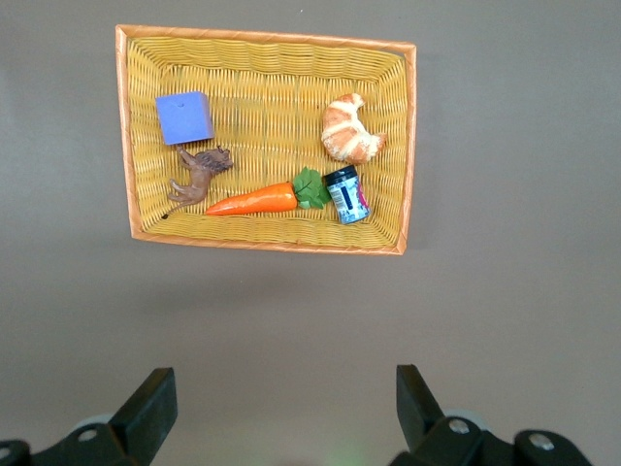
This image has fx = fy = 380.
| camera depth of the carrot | 55.9 cm |
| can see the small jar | Y |
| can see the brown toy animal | Y |
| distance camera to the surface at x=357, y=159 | 54.1 cm |
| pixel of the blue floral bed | not found |
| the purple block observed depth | 50.3 cm |
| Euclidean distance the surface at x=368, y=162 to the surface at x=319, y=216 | 10.9 cm |
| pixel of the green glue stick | green glue stick not found |
